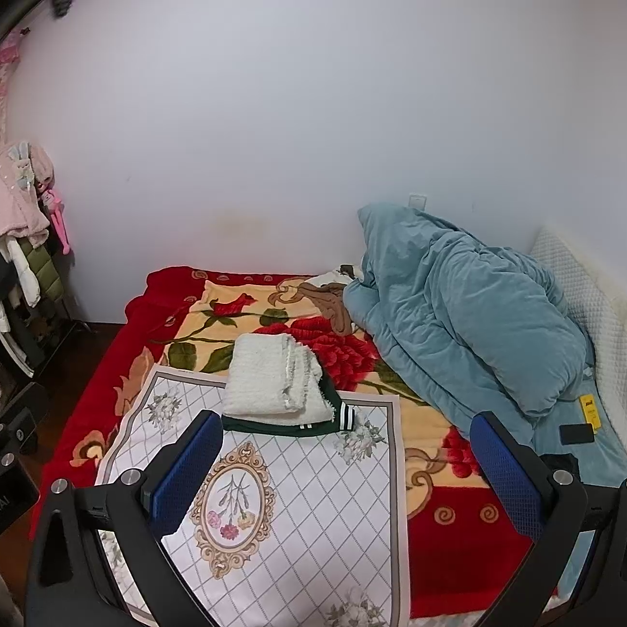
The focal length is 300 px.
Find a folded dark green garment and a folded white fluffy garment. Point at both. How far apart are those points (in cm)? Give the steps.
Folded dark green garment: at (290, 427), depth ≈ 86.3 cm
Folded white fluffy garment: at (276, 381), depth ≈ 81.8 cm
Gap in the image plane ≈ 15.5 cm
Depth gap = 86.3 - 81.8 = 4.5 cm
Straight-line distance = √(gap in the image plane² + depth gap²) = √(15.5² + 4.5²) = 16.1 cm
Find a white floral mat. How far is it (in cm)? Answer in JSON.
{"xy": [290, 507], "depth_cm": 68.9}
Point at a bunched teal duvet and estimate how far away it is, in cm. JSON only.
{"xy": [464, 319], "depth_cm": 94.1}
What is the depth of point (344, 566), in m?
0.572
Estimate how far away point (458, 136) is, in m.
1.100
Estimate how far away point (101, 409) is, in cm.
82.6
